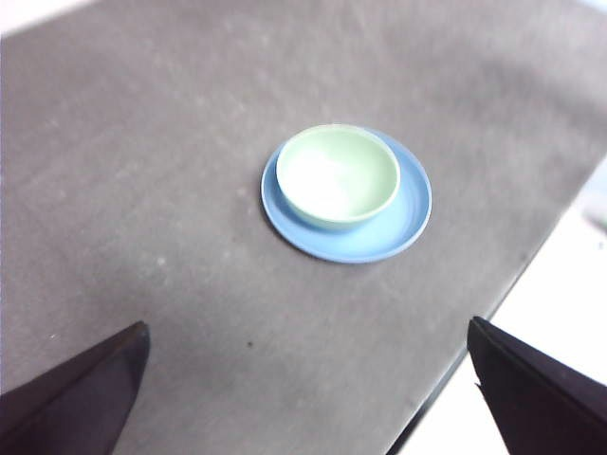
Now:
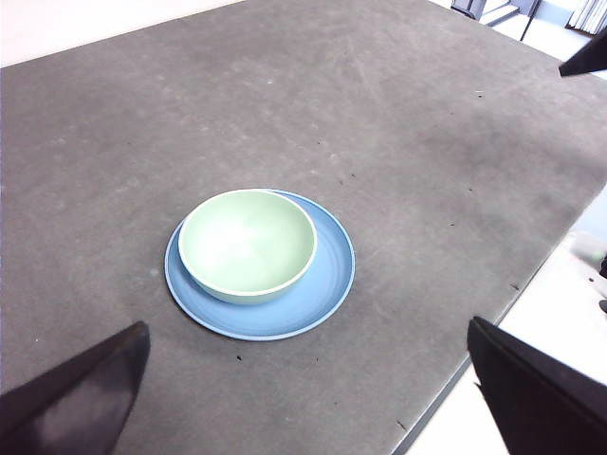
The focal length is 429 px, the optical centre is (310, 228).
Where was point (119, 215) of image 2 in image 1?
[120, 202]
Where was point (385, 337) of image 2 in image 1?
[392, 316]
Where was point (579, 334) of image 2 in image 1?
[586, 302]
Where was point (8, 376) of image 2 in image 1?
[31, 375]
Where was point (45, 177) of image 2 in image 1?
[42, 165]
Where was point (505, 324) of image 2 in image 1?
[511, 296]
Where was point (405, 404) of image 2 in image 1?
[413, 382]
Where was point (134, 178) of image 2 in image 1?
[132, 161]
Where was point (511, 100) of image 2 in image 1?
[524, 45]
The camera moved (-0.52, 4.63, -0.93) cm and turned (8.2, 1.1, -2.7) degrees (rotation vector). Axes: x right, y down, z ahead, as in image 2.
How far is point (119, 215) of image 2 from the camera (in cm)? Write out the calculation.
Match in image 1: (120, 202)
Lens distortion: small
Without the rotation = (120, 202) rotated by (-8.2, -1.1, 2.7) degrees = (110, 254)
Shift in y = 254 − 215 = 39 px
Pixels from centre = 254 − 228 = 26 px
Depth = (focal length × move down − pixels from centre × move ahead) / shift = (429 × 4.63 − 26 × (-0.93)) / 39 = (1986.27 − (-24.18)) / 39 = 2010.45 / 39 = 51.6 cm
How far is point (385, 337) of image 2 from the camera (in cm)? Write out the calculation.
Match in image 1: (392, 316)
Lens distortion: small
Without the rotation = (392, 316) rotated by (-8.2, -1.1, 2.7) degrees = (381, 386)
Shift in y = 386 − 337 = 49 px
Pixels from centre = 386 − 228 = 158 px
Depth = (focal length × move down − pixels from centre × move ahead) / shift = (429 × 4.63 − 158 × (-0.93)) / 49 = (1986.27 − (-146.94)) / 49 = 2133.21 / 49 = 43.5 cm
